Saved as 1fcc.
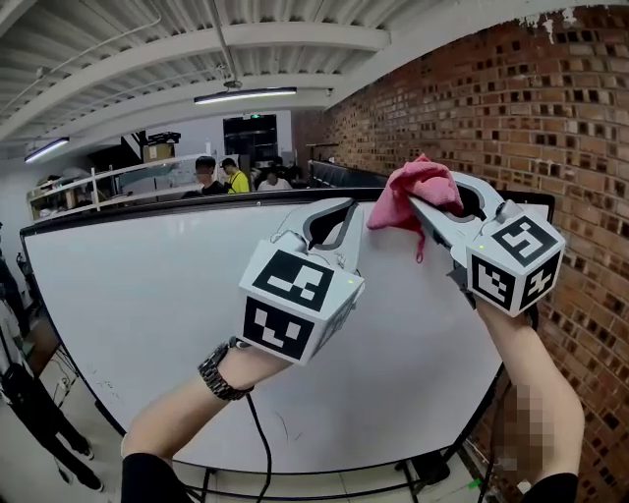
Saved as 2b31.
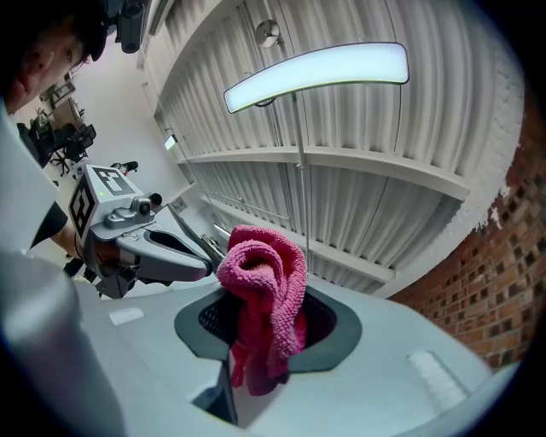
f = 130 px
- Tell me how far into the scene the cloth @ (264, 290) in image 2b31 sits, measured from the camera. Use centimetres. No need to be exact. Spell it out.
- seven centimetres
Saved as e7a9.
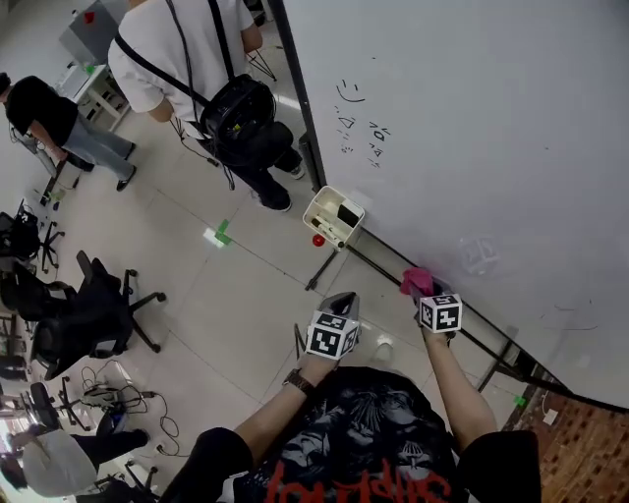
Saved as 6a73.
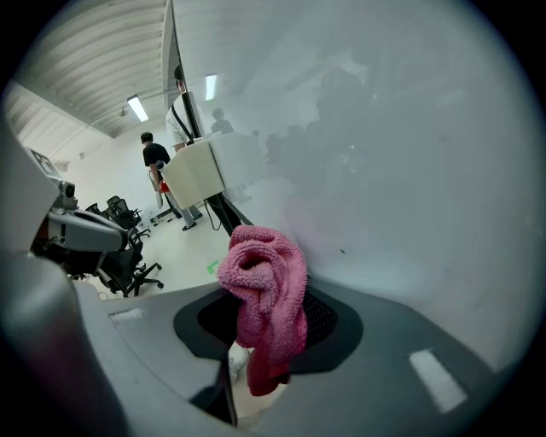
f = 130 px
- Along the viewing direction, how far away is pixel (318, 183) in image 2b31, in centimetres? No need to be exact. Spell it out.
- one hundred thirty-one centimetres
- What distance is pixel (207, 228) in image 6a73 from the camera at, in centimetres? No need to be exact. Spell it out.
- one hundred eighty-three centimetres
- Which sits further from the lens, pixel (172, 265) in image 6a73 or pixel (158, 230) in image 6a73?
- pixel (158, 230) in image 6a73
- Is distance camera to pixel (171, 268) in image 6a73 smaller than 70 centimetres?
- no
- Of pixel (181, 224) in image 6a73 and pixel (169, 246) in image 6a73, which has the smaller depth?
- pixel (169, 246) in image 6a73
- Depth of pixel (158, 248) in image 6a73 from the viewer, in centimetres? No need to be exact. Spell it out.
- one hundred seventy-five centimetres
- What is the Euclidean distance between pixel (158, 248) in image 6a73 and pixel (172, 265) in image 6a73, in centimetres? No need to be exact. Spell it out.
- seventy-nine centimetres
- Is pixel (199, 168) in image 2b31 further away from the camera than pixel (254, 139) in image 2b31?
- yes
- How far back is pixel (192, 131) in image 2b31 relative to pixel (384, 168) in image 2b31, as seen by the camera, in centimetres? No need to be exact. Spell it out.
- one hundred forty-two centimetres
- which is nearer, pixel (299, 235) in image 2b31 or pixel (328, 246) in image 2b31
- pixel (328, 246) in image 2b31
